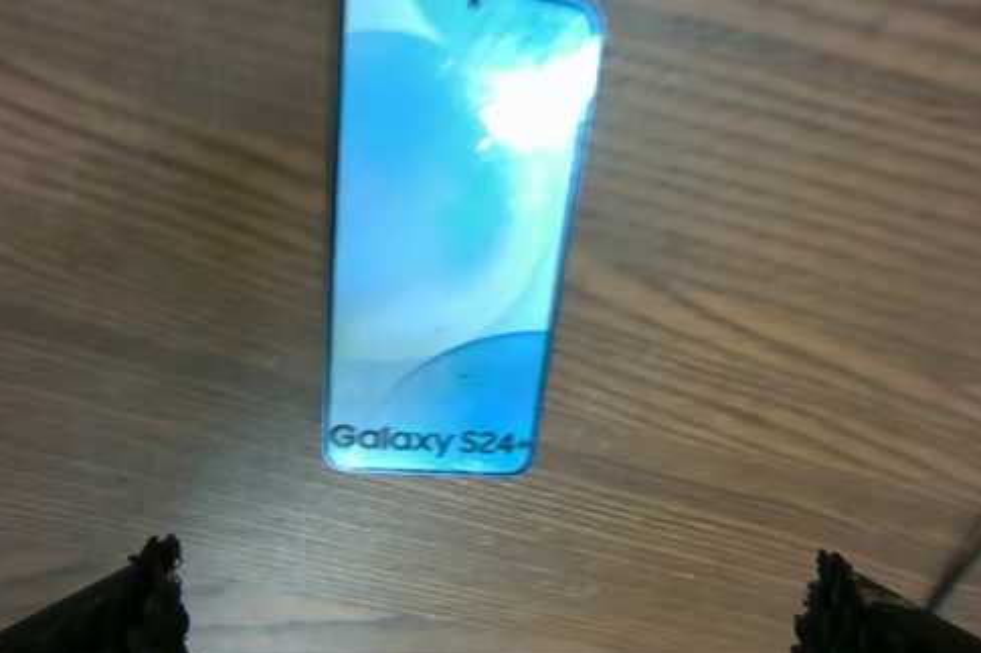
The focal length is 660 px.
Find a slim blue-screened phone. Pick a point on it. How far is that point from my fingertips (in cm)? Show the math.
Where the fingertips would meet: at (494, 597), depth ≈ 9.5 cm
Slim blue-screened phone: at (470, 71), depth ≈ 19.1 cm
Ahead = object depth − fingertip depth = 19.1 − 9.5 = 9.6 cm
Right of the fingertips ≈ -0.8 cm
Down from the fingertips ≈ -11.9 cm
Total distance = √(ahead² + right² + down²) = √(9.6² + (-0.8)² + (-11.9)²) = 15.3 cm
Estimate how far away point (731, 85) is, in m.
0.212
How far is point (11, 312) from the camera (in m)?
0.204
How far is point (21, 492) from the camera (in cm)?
22.6
